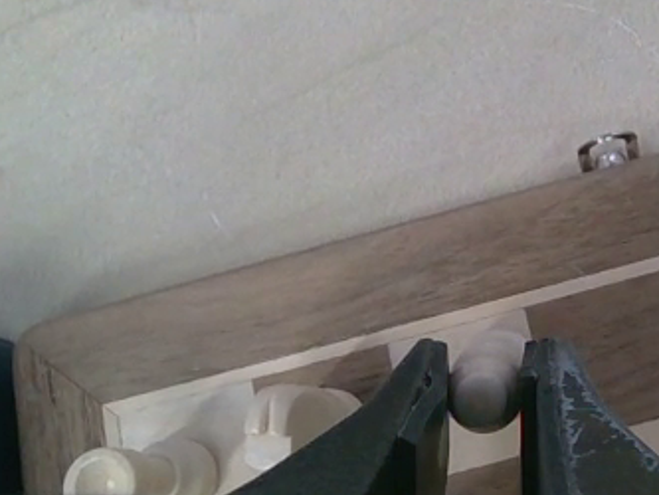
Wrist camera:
* **pixel (x=283, y=115) distance from viewpoint:** 23.4 cm
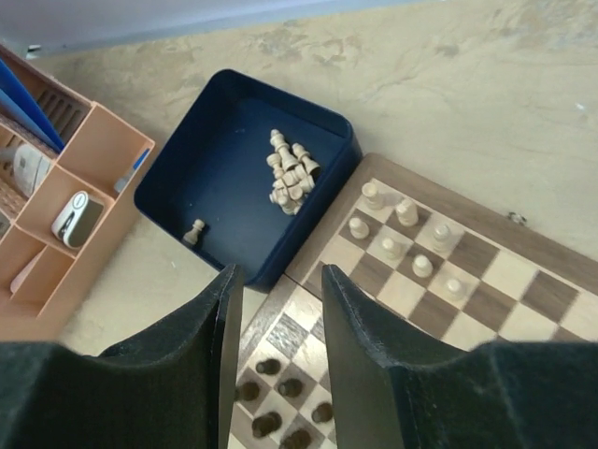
* **pixel (x=23, y=178) distance from viewpoint:** 55.7 cm
